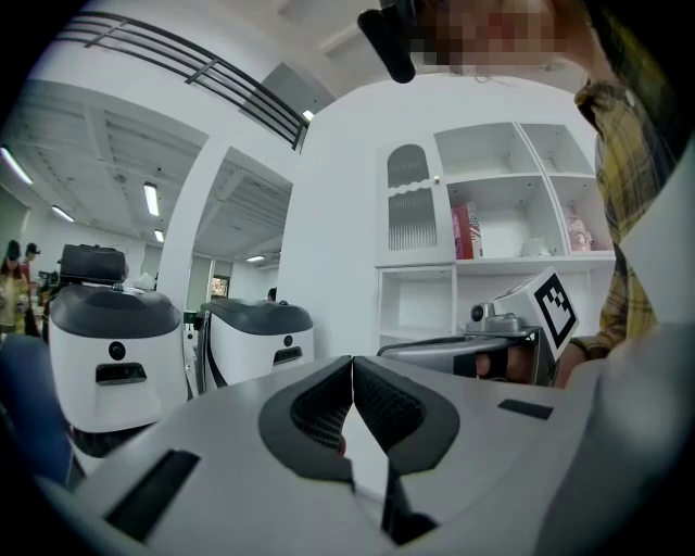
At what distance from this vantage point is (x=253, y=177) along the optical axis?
149.0 cm

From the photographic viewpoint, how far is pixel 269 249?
4531mm

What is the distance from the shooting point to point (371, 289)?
0.914 metres

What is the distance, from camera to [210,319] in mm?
619

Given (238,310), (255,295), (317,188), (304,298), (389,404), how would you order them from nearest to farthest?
(389,404) < (238,310) < (304,298) < (317,188) < (255,295)

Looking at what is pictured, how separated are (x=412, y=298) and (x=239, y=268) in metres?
6.812

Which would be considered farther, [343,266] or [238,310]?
[343,266]

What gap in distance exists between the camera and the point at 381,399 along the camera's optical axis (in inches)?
2.87

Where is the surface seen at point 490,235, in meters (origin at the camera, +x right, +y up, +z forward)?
(0.636, 0.188, 0.589)

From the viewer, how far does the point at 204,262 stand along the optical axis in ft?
15.810

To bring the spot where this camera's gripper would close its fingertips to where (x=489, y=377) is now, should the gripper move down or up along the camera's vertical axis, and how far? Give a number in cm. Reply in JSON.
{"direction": "down", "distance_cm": 3.2}

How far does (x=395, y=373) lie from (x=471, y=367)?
8.7cm

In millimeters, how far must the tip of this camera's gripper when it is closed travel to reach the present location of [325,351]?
1026

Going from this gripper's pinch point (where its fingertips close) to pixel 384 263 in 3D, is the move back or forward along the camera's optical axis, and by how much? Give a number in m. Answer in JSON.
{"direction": "forward", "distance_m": 0.502}

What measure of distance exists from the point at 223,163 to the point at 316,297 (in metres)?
1.983

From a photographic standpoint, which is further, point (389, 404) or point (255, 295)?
point (255, 295)

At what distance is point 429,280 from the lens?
729 millimetres

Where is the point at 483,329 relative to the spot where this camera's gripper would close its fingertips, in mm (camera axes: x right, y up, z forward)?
(147, -7, 42)

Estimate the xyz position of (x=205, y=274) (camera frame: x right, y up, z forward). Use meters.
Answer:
(-5.170, 0.096, 4.849)

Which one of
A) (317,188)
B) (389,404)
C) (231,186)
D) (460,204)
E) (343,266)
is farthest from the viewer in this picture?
(231,186)

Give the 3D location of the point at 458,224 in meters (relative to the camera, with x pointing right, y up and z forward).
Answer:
(0.427, 0.204, 0.550)

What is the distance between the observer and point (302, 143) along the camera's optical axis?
6.223 ft

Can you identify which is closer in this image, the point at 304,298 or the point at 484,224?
the point at 484,224

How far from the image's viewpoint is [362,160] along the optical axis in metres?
1.119

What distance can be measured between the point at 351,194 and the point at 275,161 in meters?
1.049

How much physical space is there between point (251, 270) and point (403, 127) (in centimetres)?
654.3

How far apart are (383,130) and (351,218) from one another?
0.831 m
